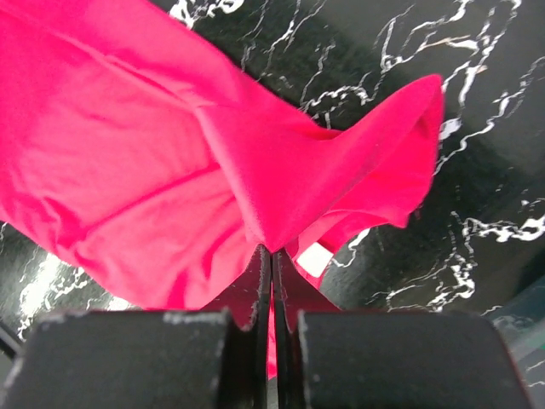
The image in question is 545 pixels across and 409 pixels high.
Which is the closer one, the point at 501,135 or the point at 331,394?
the point at 331,394

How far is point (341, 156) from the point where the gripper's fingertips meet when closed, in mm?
79

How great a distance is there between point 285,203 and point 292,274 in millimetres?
58

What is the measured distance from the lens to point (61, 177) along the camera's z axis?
37.7 centimetres

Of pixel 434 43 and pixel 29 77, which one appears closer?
pixel 434 43

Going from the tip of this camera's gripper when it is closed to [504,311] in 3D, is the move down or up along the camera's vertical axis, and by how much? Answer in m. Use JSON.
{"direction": "down", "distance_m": 0.069}

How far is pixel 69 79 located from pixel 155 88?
0.380ft

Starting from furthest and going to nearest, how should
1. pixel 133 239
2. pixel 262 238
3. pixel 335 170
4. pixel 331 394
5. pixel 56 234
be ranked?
pixel 56 234
pixel 133 239
pixel 335 170
pixel 262 238
pixel 331 394

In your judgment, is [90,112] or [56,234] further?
[56,234]

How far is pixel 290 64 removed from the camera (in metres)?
0.292

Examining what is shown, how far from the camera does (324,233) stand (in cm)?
29.4

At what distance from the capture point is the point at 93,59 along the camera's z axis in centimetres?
33.9

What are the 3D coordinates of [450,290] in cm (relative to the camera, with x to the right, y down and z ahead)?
(15.4, 7.3, 29.2)

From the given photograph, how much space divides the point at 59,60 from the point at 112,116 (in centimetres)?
8.7

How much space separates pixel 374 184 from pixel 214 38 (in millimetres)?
197

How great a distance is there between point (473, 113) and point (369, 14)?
4.59 inches

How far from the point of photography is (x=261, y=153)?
0.191 metres

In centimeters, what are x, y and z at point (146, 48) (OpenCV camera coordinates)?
(-12.3, -15.2, 31.5)

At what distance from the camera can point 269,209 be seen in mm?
154

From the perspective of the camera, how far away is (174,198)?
13.38 inches

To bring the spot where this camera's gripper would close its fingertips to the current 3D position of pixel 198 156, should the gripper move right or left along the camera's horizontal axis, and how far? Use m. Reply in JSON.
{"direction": "left", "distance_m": 0.074}

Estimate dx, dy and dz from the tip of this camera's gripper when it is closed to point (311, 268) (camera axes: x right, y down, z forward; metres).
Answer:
(0.034, 0.036, 0.154)

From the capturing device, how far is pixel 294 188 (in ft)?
0.558

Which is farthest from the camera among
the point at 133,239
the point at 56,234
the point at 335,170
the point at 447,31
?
the point at 56,234

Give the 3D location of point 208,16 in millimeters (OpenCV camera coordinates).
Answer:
(-62, -176, 303)

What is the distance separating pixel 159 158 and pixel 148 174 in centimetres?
2.1

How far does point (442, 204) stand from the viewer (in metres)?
0.281
